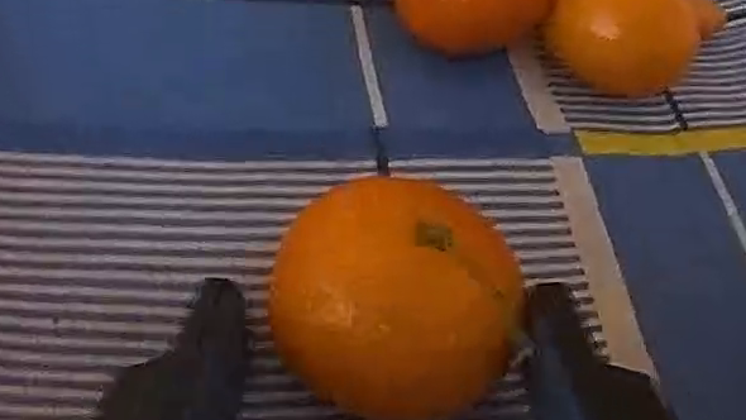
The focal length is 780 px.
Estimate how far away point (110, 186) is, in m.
0.14
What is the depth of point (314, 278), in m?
0.11
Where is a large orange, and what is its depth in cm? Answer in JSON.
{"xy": [397, 290], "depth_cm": 10.4}
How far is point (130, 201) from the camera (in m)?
0.14
